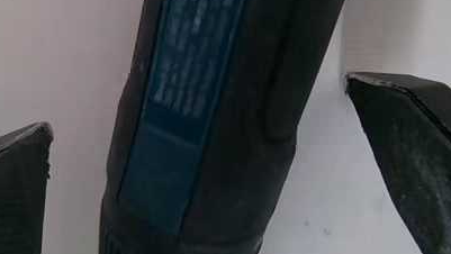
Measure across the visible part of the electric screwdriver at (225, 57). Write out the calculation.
True size ~ 3.5 cm
Edges: (140, 29), (312, 87)
Apparent size = sqrt((312 - 140)**2 + (87 - 29)**2) = 182 px
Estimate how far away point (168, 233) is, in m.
0.087
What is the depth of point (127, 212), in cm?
9.0
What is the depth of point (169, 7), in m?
0.076
